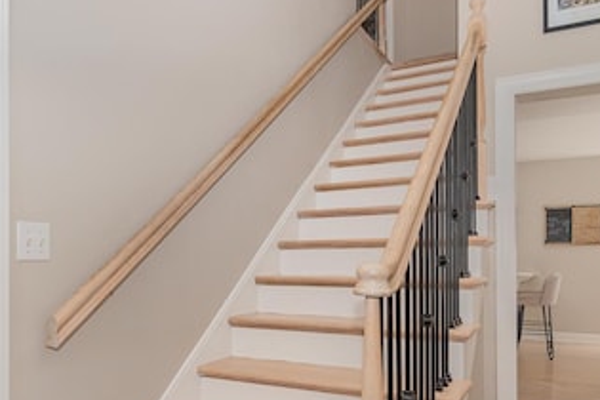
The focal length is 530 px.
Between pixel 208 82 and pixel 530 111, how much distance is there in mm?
4251

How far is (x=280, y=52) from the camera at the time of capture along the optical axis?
3.03 metres

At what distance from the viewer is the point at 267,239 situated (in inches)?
109

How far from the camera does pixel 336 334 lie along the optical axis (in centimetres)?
214

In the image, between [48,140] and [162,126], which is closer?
[48,140]

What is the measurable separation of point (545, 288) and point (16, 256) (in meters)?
6.84

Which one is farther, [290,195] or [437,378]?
[290,195]

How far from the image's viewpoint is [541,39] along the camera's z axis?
9.46 feet

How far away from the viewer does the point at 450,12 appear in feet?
20.8

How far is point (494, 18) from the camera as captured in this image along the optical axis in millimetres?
3014

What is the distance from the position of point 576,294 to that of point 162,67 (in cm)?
761

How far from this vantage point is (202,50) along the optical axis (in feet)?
7.74

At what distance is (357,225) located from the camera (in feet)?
9.48

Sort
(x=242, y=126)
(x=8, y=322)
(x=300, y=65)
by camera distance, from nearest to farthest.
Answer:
1. (x=8, y=322)
2. (x=242, y=126)
3. (x=300, y=65)

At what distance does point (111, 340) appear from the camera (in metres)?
1.71

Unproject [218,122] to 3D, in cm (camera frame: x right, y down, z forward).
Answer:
(-38, -33, 242)

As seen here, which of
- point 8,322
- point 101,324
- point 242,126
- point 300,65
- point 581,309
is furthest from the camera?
point 581,309

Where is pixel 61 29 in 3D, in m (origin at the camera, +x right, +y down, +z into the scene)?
(-0.74, -0.51, 1.66)

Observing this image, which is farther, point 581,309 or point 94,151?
point 581,309

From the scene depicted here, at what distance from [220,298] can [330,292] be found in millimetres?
511

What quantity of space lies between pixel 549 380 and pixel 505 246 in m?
3.33

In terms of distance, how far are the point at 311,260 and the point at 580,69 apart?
156cm

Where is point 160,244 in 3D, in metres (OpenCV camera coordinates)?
(-0.54, 0.18, 2.00)
